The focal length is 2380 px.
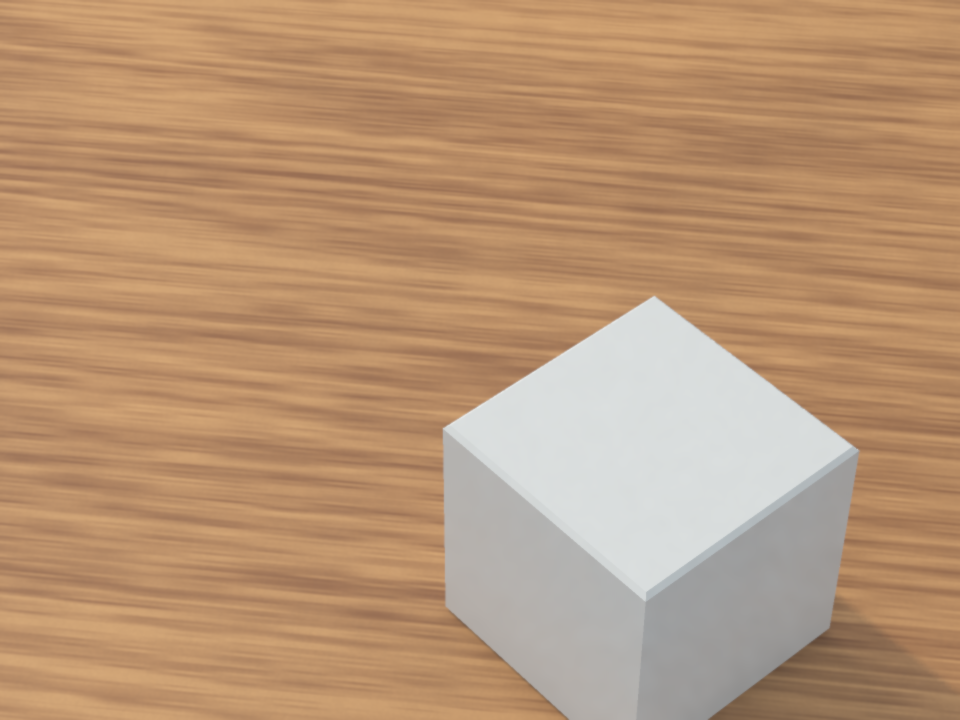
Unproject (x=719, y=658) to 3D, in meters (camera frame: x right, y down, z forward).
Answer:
(0.043, 0.054, 0.428)

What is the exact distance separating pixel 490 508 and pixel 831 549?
0.064m

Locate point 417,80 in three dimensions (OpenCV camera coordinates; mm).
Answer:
(-15, -67, 573)

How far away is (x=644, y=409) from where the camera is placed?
16.71 inches

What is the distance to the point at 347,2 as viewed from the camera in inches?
23.41

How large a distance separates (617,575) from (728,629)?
3.5 cm

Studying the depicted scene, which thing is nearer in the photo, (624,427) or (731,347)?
(624,427)

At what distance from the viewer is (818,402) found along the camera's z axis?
49.8cm

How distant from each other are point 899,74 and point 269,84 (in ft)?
0.498

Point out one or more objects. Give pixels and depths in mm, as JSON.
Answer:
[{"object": "block", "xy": [644, 523], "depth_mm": 406}]

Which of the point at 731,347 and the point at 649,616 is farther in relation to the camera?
the point at 731,347

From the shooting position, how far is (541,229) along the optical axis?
53.5cm

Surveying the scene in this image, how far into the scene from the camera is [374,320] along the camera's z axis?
51.5 cm

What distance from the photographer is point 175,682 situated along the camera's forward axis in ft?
1.465

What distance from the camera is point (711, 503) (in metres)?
0.409

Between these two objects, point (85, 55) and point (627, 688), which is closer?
point (627, 688)

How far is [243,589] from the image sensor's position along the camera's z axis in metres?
0.462
